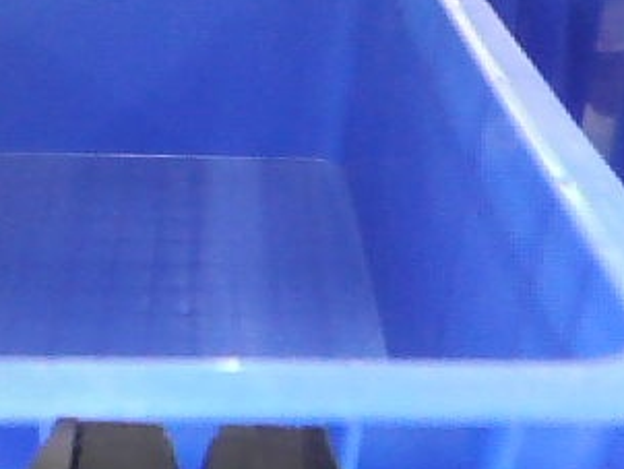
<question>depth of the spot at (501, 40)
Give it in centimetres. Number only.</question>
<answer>33.6</answer>
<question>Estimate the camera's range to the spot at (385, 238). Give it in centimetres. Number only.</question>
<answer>46.9</answer>
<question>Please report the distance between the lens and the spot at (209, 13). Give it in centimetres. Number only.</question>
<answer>55.1</answer>
